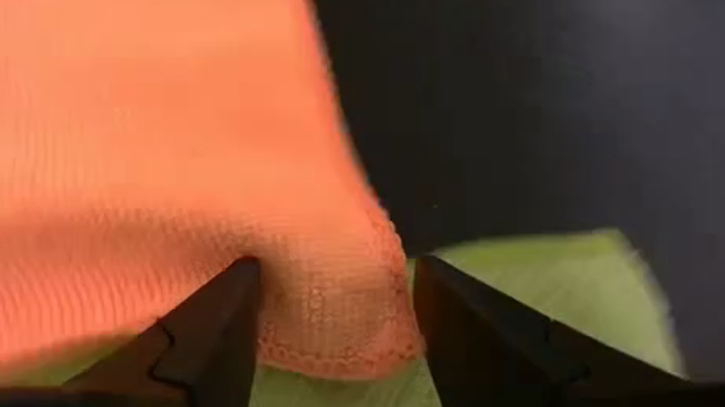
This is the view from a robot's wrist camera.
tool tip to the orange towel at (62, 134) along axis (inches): 1.2
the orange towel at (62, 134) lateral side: left
